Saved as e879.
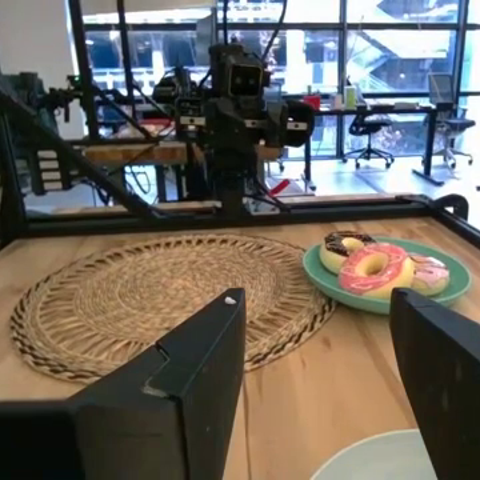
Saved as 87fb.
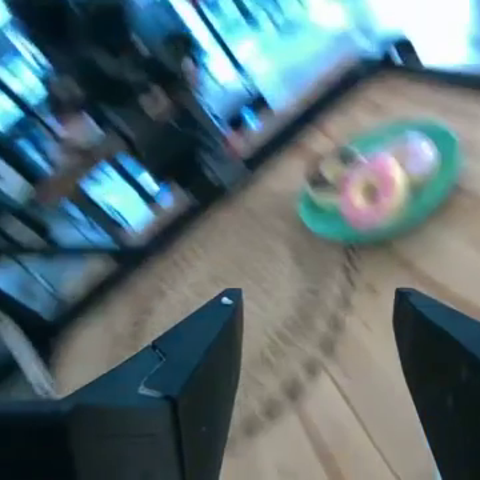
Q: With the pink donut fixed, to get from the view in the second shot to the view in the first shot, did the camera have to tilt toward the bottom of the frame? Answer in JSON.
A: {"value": "no"}
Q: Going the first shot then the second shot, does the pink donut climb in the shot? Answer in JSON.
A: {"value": "yes"}
